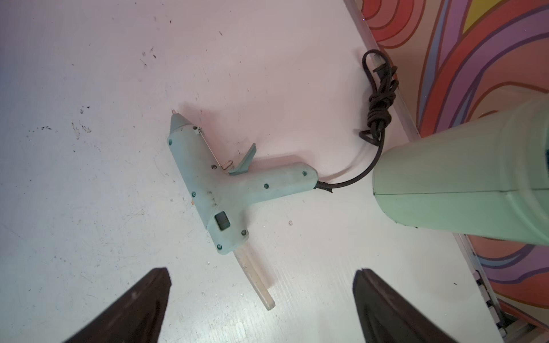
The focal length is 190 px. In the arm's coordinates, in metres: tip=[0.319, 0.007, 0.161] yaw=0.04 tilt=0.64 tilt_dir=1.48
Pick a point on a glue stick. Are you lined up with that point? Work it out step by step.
Glue stick: pixel (258, 285)
Where the gripper would land, going straight down: (254, 235)
Offset right in the image ~ 0.004 m
Offset up in the image ~ -0.048 m
Image right, in the arm's axes = (cos(yaw), sin(yaw)) = (cos(0.04), sin(0.04)) = (0.999, 0.040)
Image up, in the arm's axes = (-sin(yaw), cos(yaw)) = (-0.040, 0.999)
Move = offset right * image right + offset up * image up = 0.004 * (0.999, 0.040) + (-0.048) * (-0.040, 0.999) = (0.006, -0.048) m
New position = tip + move = (0.319, 0.007) + (0.006, -0.048) = (0.325, -0.041) m
Distance to move = sqrt(0.006**2 + (-0.048)**2) = 0.048 m
Lined up (within 0.02 m)? 0.048 >= 0.02, so no
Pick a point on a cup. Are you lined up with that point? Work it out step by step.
Cup: pixel (460, 184)
Where the gripper would land, going straight down: (254, 235)
Offset right in the image ~ 0.162 m
Offset up in the image ~ 0.052 m
Image right, in the arm's axes = (cos(yaw), sin(yaw)) = (cos(0.04), sin(0.04)) = (0.999, 0.040)
Image up, in the arm's axes = (-sin(yaw), cos(yaw)) = (-0.040, 0.999)
Move = offset right * image right + offset up * image up = 0.162 * (0.999, 0.040) + 0.052 * (-0.040, 0.999) = (0.160, 0.058) m
New position = tip + move = (0.319, 0.007) + (0.160, 0.058) = (0.479, 0.065) m
Distance to move = sqrt(0.160**2 + 0.058**2) = 0.170 m
Lined up (within 0.02 m)? 0.170 >= 0.02, so no
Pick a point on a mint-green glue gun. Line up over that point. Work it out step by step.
Mint-green glue gun: pixel (226, 184)
Where the gripper would land, going straight down: (254, 235)
Offset right in the image ~ -0.035 m
Offset up in the image ~ 0.057 m
Image right, in the arm's axes = (cos(yaw), sin(yaw)) = (cos(0.04), sin(0.04)) = (0.999, 0.040)
Image up, in the arm's axes = (-sin(yaw), cos(yaw)) = (-0.040, 0.999)
Move = offset right * image right + offset up * image up = -0.035 * (0.999, 0.040) + 0.057 * (-0.040, 0.999) = (-0.037, 0.056) m
New position = tip + move = (0.319, 0.007) + (-0.037, 0.056) = (0.282, 0.063) m
Distance to move = sqrt((-0.037)**2 + 0.056**2) = 0.067 m
Already lined up (within 0.02 m)? 0.067 >= 0.02, so no
